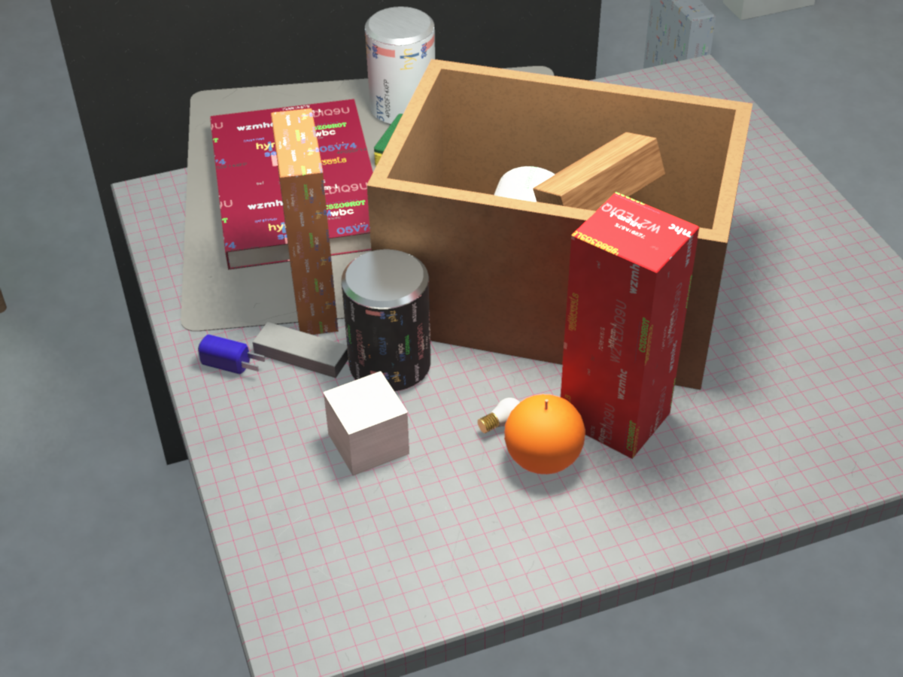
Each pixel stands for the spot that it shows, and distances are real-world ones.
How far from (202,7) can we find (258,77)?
0.129 m

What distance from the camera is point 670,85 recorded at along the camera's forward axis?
59.12 inches

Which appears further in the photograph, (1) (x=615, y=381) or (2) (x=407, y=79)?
(2) (x=407, y=79)

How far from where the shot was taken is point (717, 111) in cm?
117.4

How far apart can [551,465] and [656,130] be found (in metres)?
0.347

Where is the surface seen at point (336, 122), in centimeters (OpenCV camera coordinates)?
(-12.4, -23.4, 141.4)

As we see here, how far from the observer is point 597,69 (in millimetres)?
2986

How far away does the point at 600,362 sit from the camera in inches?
41.38

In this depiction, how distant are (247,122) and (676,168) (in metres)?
0.478

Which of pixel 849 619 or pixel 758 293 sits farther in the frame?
pixel 849 619

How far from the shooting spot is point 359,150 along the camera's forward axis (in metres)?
1.376

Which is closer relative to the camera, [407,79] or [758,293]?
[758,293]

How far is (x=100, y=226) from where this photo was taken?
2.598 metres

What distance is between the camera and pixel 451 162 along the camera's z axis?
1.294m

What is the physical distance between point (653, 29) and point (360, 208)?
5.576ft

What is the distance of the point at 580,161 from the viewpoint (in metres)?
1.165

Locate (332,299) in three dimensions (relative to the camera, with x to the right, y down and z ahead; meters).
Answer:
(-0.107, -0.035, 1.184)
